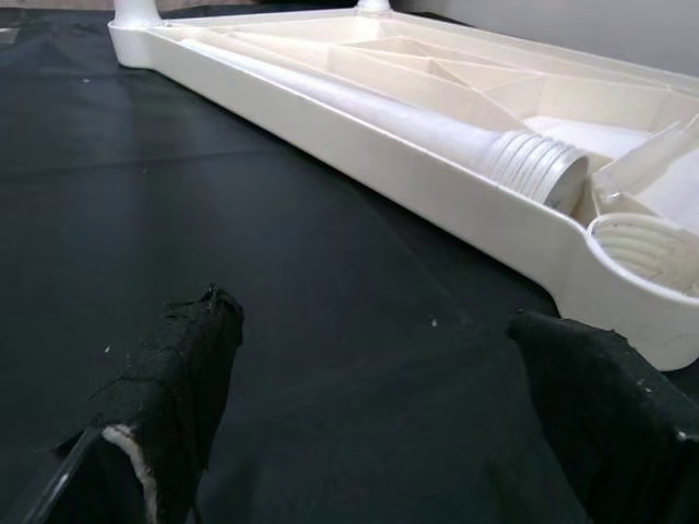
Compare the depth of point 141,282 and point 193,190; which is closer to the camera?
point 141,282
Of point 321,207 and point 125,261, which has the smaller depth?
point 125,261
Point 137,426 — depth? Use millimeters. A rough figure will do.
58
